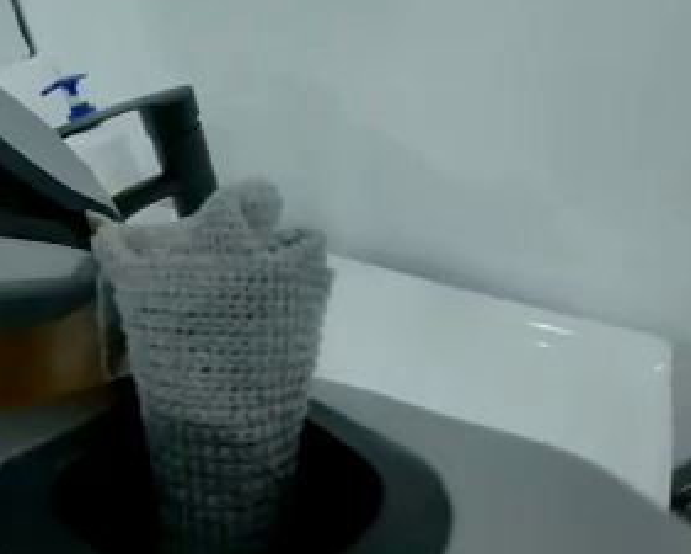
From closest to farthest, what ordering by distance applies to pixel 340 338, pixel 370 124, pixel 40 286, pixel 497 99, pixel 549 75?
pixel 40 286, pixel 549 75, pixel 497 99, pixel 370 124, pixel 340 338

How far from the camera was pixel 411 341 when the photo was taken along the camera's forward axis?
0.291 m

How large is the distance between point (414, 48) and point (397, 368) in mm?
218

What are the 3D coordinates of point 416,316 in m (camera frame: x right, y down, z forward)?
(0.055, 0.030, 0.301)

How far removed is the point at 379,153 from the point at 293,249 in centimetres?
22.9

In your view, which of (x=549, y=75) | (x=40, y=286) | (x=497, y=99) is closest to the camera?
(x=40, y=286)

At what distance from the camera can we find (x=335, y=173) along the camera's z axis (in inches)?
12.30

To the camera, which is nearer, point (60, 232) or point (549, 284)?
point (60, 232)

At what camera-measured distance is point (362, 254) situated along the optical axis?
0.358m

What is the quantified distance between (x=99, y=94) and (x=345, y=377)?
48.1 cm

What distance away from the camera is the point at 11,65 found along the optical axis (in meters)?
0.350

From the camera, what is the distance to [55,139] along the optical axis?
0.264ft

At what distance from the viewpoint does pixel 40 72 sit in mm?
387

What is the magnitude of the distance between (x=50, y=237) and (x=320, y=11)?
24.1 centimetres

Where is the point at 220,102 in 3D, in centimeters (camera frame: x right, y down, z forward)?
(-11.6, -16.7, 31.5)

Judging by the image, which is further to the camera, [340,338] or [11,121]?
[340,338]

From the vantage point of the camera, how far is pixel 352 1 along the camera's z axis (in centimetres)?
20.8

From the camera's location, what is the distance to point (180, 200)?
25.2 cm

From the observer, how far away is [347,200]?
0.325 meters

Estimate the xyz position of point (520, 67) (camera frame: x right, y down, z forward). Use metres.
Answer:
(0.111, -0.115, 0.199)

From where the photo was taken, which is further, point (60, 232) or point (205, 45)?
point (205, 45)

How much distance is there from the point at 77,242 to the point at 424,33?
0.751 feet

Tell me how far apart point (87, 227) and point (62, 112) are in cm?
57.4
